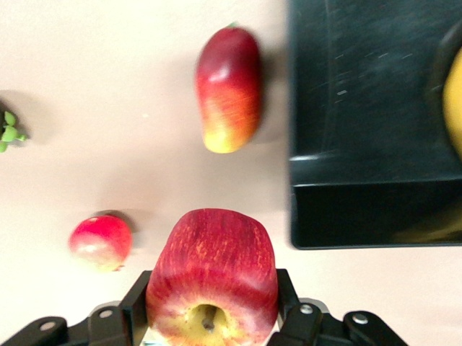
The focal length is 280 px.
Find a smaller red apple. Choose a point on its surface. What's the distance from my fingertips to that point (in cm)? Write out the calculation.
Where the fingertips would meet: at (215, 281), depth ≈ 16.4 cm
Smaller red apple: at (100, 242), depth ≈ 35.7 cm
Forward = object depth - fingertip depth = 35.7 - 16.4 = 19.3 cm
Right of the fingertips ≈ -16.0 cm
Down from the fingertips ≈ 2.3 cm
Total distance = sqrt(forward^2 + right^2 + down^2) = sqrt(19.3^2 + (-16.0)^2 + 2.3^2) = 25.2 cm
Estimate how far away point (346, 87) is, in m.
0.289
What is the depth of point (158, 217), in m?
0.403
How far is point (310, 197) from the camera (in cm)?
34.2
